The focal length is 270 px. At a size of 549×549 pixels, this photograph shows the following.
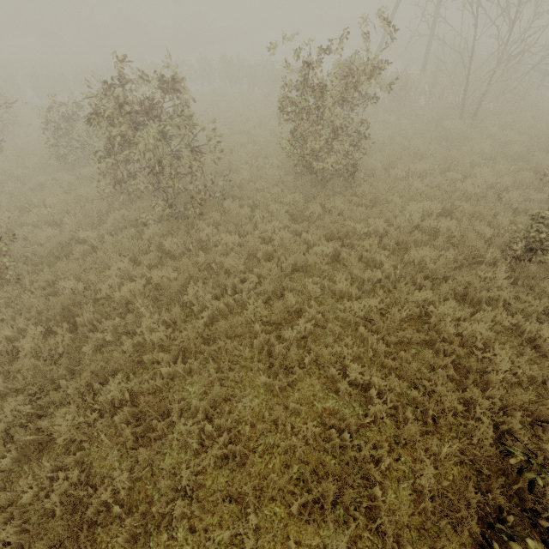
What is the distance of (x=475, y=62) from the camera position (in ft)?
61.5

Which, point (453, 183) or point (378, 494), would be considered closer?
point (378, 494)

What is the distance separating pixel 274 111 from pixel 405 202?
35.9 ft

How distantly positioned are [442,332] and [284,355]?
9.84 ft

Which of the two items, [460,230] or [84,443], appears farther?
[460,230]

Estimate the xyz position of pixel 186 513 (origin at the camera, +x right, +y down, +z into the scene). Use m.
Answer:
(-1.16, 3.15, 3.62)

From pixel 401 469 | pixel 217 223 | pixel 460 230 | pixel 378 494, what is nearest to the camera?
pixel 378 494

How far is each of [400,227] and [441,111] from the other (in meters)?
9.86

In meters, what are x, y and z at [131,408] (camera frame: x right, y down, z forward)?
(-2.15, 2.02, 4.14)

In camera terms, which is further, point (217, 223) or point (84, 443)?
point (217, 223)

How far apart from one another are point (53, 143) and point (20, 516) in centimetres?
1153

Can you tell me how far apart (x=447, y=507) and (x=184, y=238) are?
695 centimetres

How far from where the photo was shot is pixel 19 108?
55.2 feet

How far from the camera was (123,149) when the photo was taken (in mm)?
7008

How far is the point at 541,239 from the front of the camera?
240 inches

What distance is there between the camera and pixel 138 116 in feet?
21.9

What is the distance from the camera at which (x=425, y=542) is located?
337cm

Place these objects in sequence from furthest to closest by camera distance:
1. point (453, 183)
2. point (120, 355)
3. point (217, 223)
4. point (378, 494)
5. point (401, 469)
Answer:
point (453, 183) → point (217, 223) → point (120, 355) → point (401, 469) → point (378, 494)

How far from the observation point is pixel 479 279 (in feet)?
20.1

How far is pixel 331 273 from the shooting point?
6508mm

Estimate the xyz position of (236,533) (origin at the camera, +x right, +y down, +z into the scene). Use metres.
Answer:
(-0.48, 3.24, 3.44)
